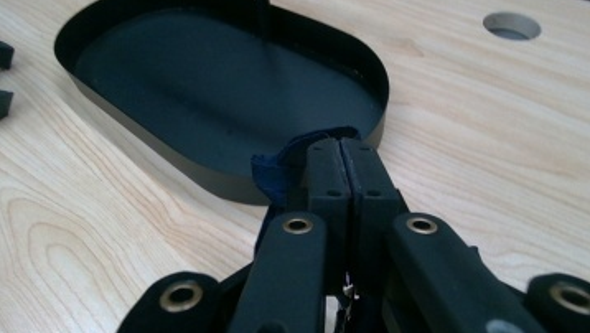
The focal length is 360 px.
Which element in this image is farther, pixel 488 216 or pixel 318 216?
pixel 488 216

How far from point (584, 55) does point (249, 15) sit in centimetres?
28.7

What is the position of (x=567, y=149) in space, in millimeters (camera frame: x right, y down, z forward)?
(177, -11, 224)

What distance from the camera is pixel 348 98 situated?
266 millimetres

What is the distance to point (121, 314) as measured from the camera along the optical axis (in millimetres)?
185

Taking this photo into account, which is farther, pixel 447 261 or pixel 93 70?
pixel 93 70

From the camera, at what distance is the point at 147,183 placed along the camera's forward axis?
234 mm

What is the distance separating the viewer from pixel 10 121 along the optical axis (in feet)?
0.933

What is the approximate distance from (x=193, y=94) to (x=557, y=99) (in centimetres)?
27.4

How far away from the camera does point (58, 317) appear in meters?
0.186

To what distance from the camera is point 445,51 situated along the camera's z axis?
0.297 m

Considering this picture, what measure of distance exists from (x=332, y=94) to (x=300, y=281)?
225 mm

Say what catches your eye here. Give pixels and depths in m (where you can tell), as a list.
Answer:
- dark blue strap [271,175]
- black oval tray [165,147]: 0.219 m

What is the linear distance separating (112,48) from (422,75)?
0.914 ft

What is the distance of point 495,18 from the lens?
0.333 meters

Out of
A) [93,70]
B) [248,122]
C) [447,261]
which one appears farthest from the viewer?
[93,70]

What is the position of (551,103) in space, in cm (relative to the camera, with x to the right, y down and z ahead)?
(18.7, -4.6, 25.0)

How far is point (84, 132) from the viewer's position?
0.269m
